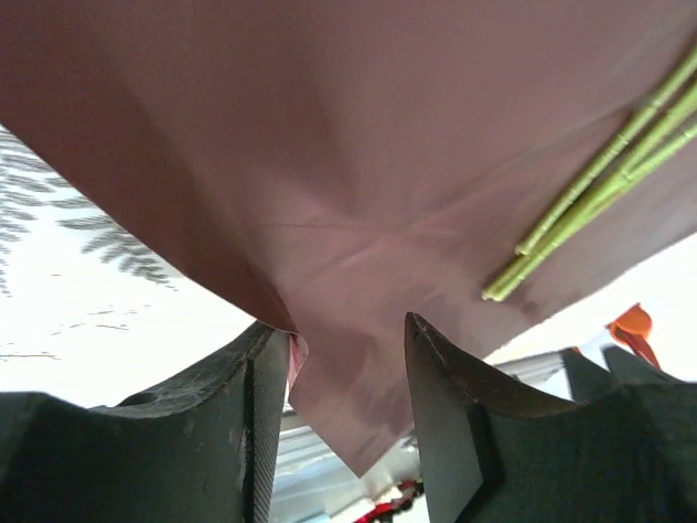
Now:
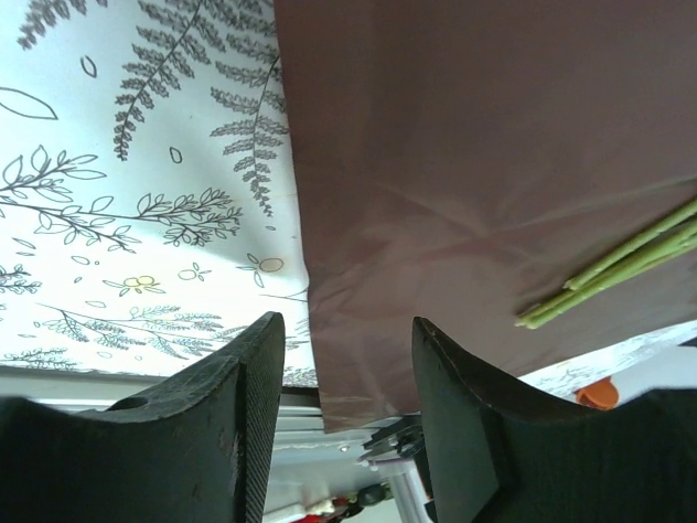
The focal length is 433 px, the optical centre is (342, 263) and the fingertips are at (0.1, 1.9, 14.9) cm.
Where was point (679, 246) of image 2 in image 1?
[625, 181]
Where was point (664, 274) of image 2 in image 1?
[628, 205]
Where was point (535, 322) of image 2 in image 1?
[500, 293]
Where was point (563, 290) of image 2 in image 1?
[516, 256]
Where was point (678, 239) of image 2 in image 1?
[619, 176]
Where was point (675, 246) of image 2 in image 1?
[620, 182]
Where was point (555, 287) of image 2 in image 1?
[508, 254]
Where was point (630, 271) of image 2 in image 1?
[581, 220]
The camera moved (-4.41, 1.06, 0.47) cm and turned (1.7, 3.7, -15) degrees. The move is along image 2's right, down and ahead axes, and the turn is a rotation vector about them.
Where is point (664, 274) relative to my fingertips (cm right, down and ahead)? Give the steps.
In image 1: (628, 205)
Lens distortion: small
With the camera's turn undone = (628, 205) rotated by (-1.7, -3.7, 15) degrees = (593, 289)
Shift in x = 593 − 664 = -71 px
Pixels from centre = 593 − 342 = 251 px
Depth = (focal length × move right − pixels from centre × move ahead) ÷ shift = (433 × (-4.41) − 251 × 0.47) ÷ (-71) = (-1909.53 − 117.97) ÷ (-71) = -2027.5 ÷ (-71) = 28.6 cm
Right of the camera ≈ 21.6 cm
Down from the camera ≈ 0.7 cm
From the fingertips = (right, down, depth) − fingertips = (21.6, 0.7, 28.6) − (0.1, 1.9, 14.9) = (21.5, -1.2, 13.7) cm
Would the fingertips close on that exact spot? no
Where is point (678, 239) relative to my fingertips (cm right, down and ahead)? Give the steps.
In image 1: (619, 176)
Lens distortion: small
With the camera's turn undone = (619, 176) rotated by (-1.7, -3.7, 15) degrees = (591, 260)
Shift in x = 591 − 678 = -87 px
Pixels from centre = 591 − 342 = 249 px
Depth = (focal length × move right − pixels from centre × move ahead) ÷ shift = (433 × (-4.41) − 249 × 0.47) ÷ (-87) = (-1909.53 − 117.03) ÷ (-87) = -2026.56 ÷ (-87) = 23.3 cm
Right of the camera ≈ 18.4 cm
Down from the camera ≈ -1.3 cm
From the fingertips = (right, down, depth) − fingertips = (18.4, -1.3, 23.3) − (0.1, 1.9, 14.9) = (18.3, -3.2, 8.4) cm
Would the fingertips close on that exact spot? no
